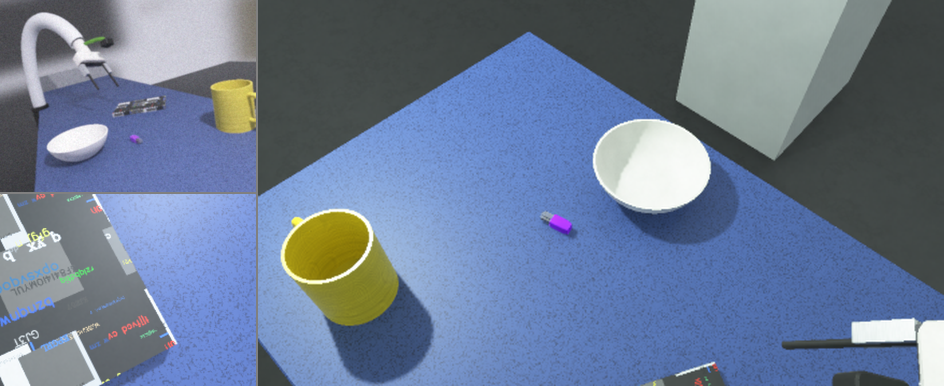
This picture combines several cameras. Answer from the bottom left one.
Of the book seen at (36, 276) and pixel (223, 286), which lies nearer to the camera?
The book seen at (36, 276).
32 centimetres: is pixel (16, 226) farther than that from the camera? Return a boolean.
False
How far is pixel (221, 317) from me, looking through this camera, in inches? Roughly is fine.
11 inches.
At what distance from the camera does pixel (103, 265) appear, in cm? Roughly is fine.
25 centimetres.
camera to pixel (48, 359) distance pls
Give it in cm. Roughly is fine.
22 centimetres.
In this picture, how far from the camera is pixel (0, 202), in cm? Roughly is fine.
25 centimetres.
